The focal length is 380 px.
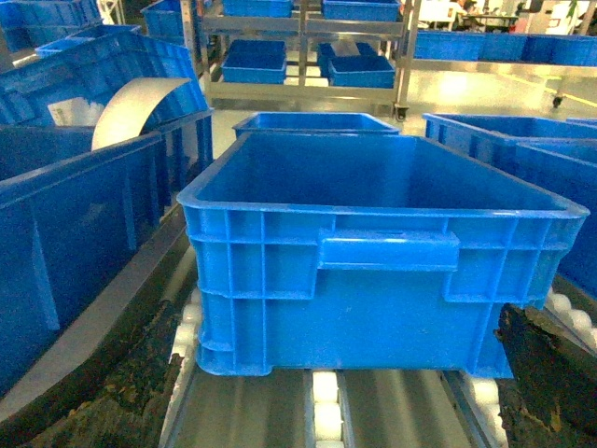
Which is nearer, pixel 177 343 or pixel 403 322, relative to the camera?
pixel 403 322

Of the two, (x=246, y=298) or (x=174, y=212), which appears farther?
(x=174, y=212)

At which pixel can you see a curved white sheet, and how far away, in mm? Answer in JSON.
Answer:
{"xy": [141, 106], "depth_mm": 577}

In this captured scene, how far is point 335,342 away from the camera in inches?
12.87

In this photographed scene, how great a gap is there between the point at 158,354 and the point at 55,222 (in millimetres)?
344

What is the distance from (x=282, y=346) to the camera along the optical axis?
0.328 meters

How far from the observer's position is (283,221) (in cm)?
27.5

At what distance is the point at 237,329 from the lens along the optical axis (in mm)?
315

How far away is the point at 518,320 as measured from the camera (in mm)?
93

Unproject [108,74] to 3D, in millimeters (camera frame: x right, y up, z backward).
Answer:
(-332, 270, -633)

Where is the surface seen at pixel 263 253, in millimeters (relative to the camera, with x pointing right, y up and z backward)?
(-32, -15, -282)

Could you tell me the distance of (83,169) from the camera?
1.315 feet

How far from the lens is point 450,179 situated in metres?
0.516

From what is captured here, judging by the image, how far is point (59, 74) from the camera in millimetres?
625

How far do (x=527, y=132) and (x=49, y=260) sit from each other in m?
1.182

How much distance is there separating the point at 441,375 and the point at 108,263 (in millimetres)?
416

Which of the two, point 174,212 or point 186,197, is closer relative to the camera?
point 186,197

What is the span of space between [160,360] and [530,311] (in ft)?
0.300
